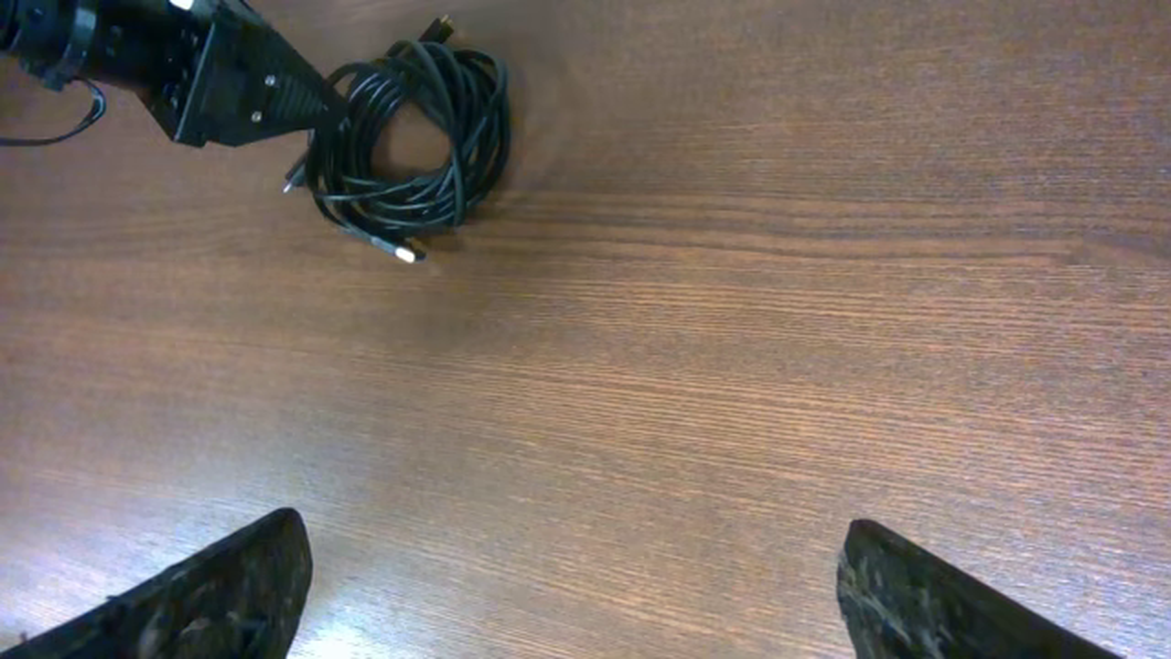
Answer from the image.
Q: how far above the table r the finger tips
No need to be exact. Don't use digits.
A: eight inches
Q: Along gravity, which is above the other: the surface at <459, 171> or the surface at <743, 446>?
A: the surface at <459, 171>
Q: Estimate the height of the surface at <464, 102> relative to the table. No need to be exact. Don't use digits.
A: one inch
